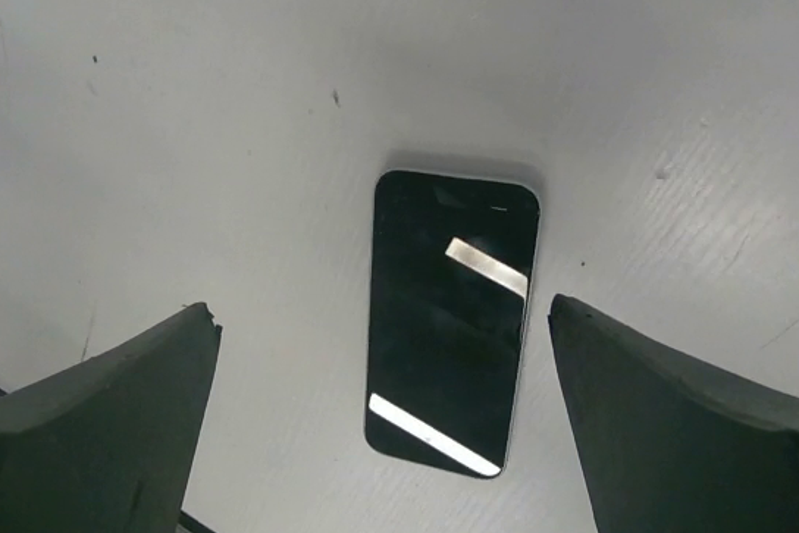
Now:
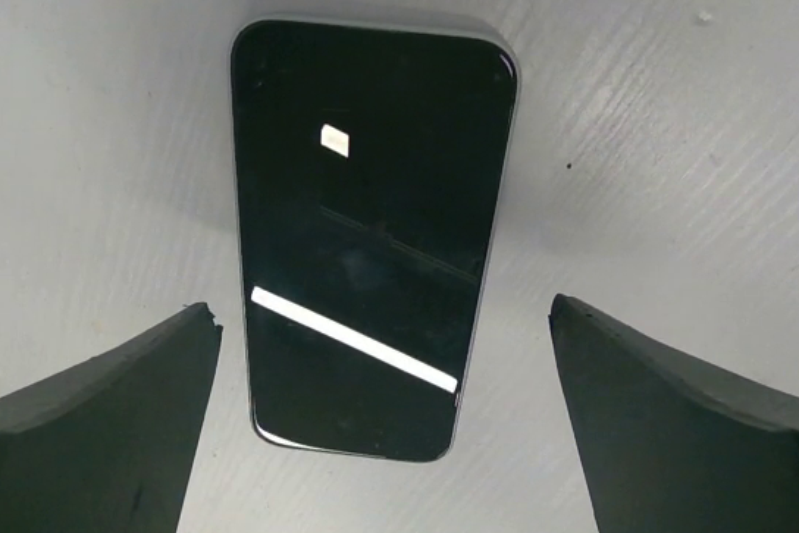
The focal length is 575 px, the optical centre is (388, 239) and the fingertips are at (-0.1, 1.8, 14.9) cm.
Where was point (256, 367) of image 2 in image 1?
[370, 394]
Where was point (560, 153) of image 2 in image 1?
[577, 256]
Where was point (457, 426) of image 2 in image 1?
[510, 450]
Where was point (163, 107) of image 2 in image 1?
[334, 214]
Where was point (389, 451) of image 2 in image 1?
[458, 465]
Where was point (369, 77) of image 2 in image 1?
[453, 205]
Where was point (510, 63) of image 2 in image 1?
[535, 198]
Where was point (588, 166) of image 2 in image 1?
[595, 265]
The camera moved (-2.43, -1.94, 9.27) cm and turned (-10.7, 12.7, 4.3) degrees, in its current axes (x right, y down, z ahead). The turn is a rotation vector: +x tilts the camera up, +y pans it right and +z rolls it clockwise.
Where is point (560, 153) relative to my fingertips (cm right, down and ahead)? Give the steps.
Same point in image 1: (577, 256)
Lens distortion: small
Corrected for the turn = (577, 256) rotated by (10.7, -12.7, -4.3) degrees = (441, 140)
Disparity in x = 441 - 560 = -119 px
Pixels from centre = 441 - 388 = 53 px
Depth = (focal length × move right - pixels from centre × move ahead) / disparity = (575 × (-2.43) - 53 × 9.27) / (-119) = (-1397.25 - 491.31) / (-119) = -1888.56 / (-119) = 15.9 cm
Right of the camera = (x - centre x) × depth / focal length = (560 - 388) × 15.9 / 575 = 4.8 cm
Down from the camera = (y - centre y) × depth / focal length = (153 - 239) × 15.9 / 575 = -2.4 cm
From the fingertips = (right, down, depth) - fingertips = (4.8, -2.4, 15.9) - (-0.1, 1.8, 14.9) = (4.9, -4.2, 1.0) cm
Between the fingers? no
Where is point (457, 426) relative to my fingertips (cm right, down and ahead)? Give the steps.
Same point in image 1: (510, 450)
Lens distortion: small
Corrected for the turn = (510, 450) rotated by (10.7, -12.7, -4.3) degrees = (388, 327)
Disparity in y = 327 - 426 = -99 px
Pixels from centre = 327 - 239 = 88 px
Depth = (focal length × move down - pixels from centre × move ahead) / disparity = (575 × (-1.94) - 88 × 9.27) / (-99) = (-1115.5 - 815.76) / (-99) = -1931.26 / (-99) = 19.5 cm
Right of the camera = (x - centre x) × depth / focal length = (457 - 388) × 19.5 / 575 = 2.3 cm
Down from the camera = (y - centre y) × depth / focal length = (426 - 239) × 19.5 / 575 = 6.3 cm
From the fingertips = (right, down, depth) - fingertips = (2.3, 6.3, 19.5) - (-0.1, 1.8, 14.9) = (2.4, 4.5, 4.6) cm
Between the fingers? no
